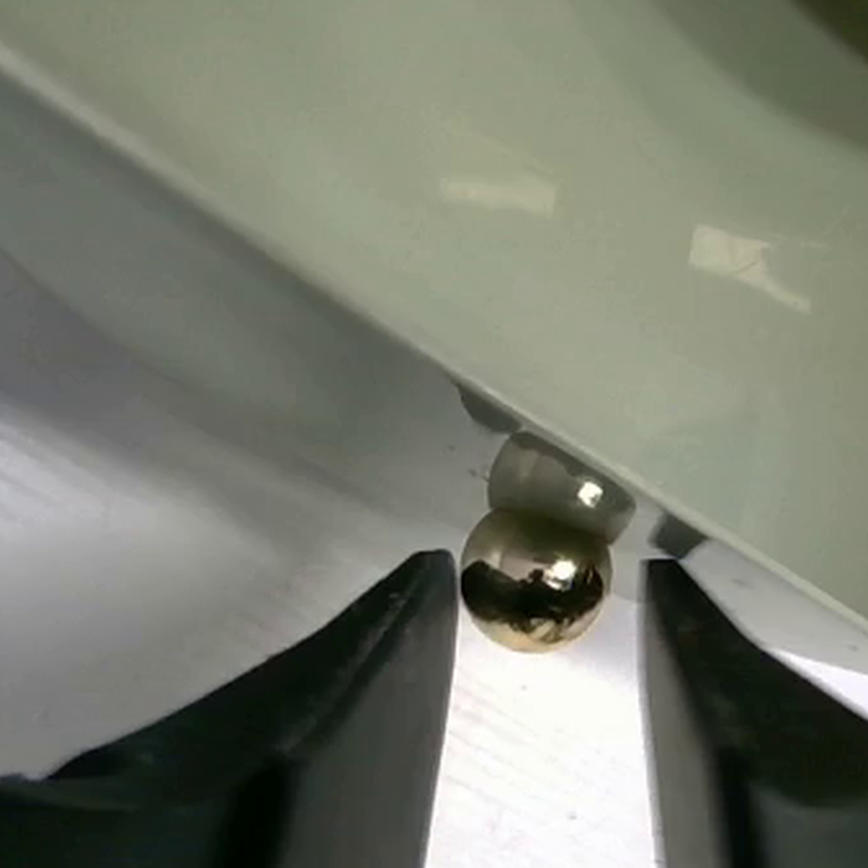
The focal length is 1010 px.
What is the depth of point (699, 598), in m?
0.121
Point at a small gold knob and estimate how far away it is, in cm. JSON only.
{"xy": [534, 580], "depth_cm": 14.1}
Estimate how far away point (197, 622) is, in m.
0.170
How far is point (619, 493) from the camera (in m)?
0.142
